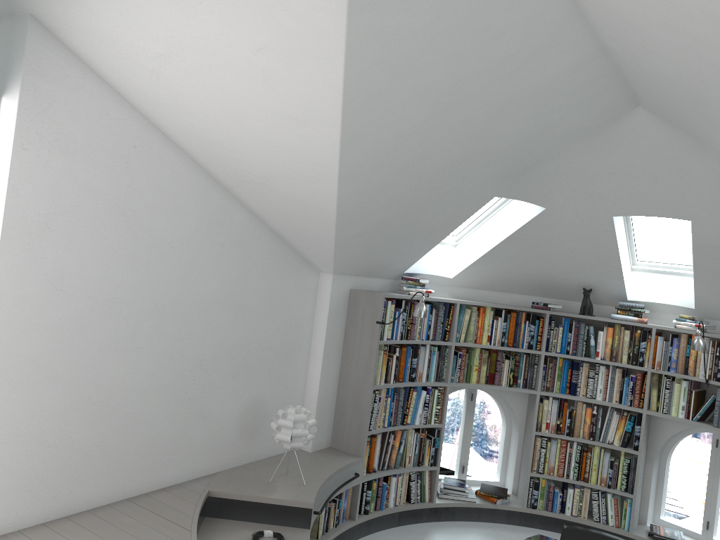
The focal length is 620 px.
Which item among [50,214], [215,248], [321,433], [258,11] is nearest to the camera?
[258,11]

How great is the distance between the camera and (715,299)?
5.39 m

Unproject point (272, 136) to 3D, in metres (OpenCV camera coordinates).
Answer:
(-0.47, -0.62, 3.35)

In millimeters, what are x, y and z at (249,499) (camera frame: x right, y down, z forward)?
(-724, 1623, 4074)

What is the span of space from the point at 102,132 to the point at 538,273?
13.4 ft

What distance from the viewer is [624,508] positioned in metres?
5.69

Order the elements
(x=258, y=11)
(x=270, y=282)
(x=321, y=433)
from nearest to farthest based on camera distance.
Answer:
(x=258, y=11)
(x=270, y=282)
(x=321, y=433)

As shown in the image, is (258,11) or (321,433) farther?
(321,433)

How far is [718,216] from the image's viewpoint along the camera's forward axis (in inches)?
180

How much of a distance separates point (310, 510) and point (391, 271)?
2.22 m

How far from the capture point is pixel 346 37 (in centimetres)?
242

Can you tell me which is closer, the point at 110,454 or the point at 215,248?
the point at 110,454

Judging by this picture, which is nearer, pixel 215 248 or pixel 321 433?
pixel 215 248

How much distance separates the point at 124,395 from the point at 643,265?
4.68 meters

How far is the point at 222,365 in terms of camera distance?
4.36m

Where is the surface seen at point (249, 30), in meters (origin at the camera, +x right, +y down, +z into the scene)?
(-0.46, -0.91, 2.58)

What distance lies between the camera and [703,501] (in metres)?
24.8

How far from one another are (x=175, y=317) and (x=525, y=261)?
327 cm

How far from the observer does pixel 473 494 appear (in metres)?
5.98

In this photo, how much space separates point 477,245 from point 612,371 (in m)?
1.75

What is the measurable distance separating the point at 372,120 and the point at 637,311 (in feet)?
12.6

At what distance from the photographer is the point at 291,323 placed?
4949 mm

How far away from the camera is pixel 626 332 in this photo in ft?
18.9
